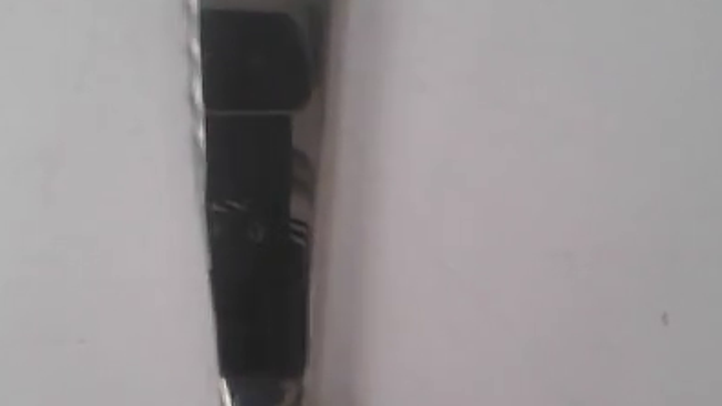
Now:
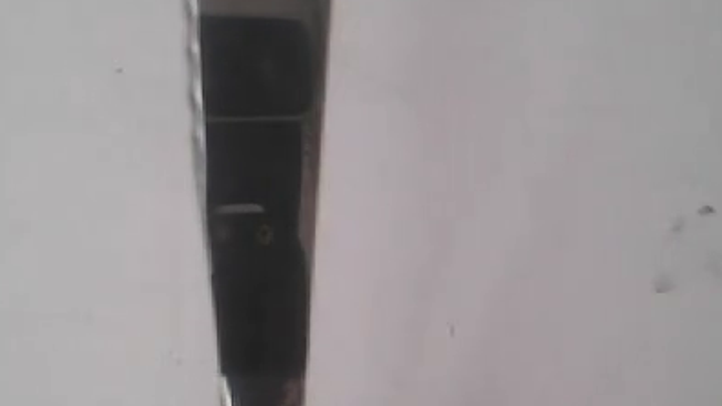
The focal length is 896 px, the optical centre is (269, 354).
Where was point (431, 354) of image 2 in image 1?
[647, 226]
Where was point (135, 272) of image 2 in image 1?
[100, 106]
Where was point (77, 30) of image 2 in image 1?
out of view
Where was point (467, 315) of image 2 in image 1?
[717, 151]
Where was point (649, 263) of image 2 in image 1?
out of view
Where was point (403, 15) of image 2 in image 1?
out of view
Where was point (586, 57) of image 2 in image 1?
out of view
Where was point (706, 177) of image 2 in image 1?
out of view
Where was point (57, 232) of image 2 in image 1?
out of view
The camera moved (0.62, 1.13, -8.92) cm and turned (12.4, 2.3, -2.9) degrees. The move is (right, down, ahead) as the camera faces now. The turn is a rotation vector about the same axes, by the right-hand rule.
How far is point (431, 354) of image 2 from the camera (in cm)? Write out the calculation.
Match in image 1: (647, 226)
Lens distortion: small
Without the rotation = (647, 226) rotated by (-12.4, -2.3, 2.9) degrees = (604, 439)
Disparity in x = 604 - 431 = 173 px
Pixels from centre = 604 - 269 = 335 px
Depth = (focal length * move right - pixels from centre * move ahead) / disparity = (896 * 0.62 - 335 * (-8.92)) / 173 = (555.52 - (-2988.2)) / 173 = 3543.72 / 173 = 20.5 cm
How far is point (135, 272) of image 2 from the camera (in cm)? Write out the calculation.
Match in image 1: (100, 106)
Lens distortion: small
Without the rotation = (100, 106) rotated by (-12.4, -2.3, 2.9) degrees = (77, 296)
Disparity in x = 77 - 135 = -58 px
Pixels from centre = 77 - 269 = -192 px
Depth = (focal length * move right - pixels from centre * move ahead) / disparity = (896 * 0.62 - (-192) * (-8.92)) / (-58) = (555.52 - 1712.64) / (-58) = -1157.12 / (-58) = 20.0 cm
